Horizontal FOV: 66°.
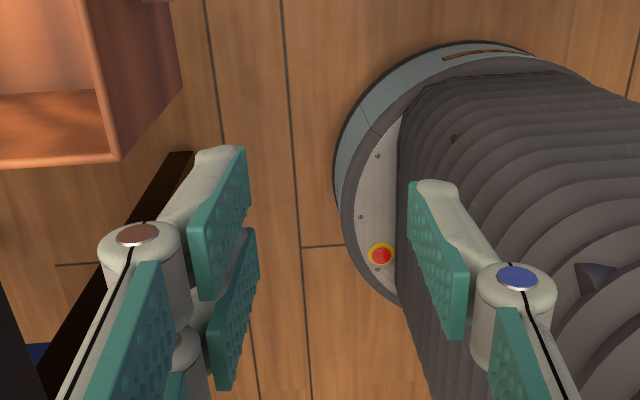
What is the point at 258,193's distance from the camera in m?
1.079

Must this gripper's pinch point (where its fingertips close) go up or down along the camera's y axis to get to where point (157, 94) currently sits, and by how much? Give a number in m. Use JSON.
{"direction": "up", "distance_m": 0.049}

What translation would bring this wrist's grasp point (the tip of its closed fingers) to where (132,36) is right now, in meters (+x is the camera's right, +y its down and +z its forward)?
(-0.061, -0.062, 0.022)

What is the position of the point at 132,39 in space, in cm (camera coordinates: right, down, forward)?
(-5.8, -5.0, 15.4)

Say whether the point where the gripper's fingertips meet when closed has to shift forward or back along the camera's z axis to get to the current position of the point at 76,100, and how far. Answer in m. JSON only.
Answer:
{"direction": "forward", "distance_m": 0.063}

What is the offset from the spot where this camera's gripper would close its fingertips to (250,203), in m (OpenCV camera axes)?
(-0.023, -0.010, 0.012)

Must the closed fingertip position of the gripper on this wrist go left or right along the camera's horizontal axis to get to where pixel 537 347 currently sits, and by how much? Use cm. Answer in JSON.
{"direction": "right", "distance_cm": 3.3}

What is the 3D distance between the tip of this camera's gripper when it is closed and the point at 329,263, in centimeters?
104.6

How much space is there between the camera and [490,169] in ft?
1.633

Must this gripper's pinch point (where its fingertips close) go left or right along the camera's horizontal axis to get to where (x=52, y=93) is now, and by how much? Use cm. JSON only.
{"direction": "left", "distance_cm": 11.6}

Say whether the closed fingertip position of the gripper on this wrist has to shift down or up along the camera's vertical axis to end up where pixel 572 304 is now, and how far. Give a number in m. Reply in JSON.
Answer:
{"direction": "down", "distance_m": 0.060}

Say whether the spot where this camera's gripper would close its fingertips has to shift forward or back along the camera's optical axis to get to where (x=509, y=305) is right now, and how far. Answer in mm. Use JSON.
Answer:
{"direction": "back", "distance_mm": 41}

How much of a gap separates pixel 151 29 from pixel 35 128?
0.169 ft

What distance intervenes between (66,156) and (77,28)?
0.093m

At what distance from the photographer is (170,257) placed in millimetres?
92

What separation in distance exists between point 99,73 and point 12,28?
108 millimetres

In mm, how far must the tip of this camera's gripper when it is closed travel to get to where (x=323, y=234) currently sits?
1003

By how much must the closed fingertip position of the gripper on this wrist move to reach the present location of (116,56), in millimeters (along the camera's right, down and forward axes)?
(-60, -52, 7)

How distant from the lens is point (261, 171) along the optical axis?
1.057 metres

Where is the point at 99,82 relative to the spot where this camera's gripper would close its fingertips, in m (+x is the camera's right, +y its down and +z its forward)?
(-0.060, -0.042, -0.004)
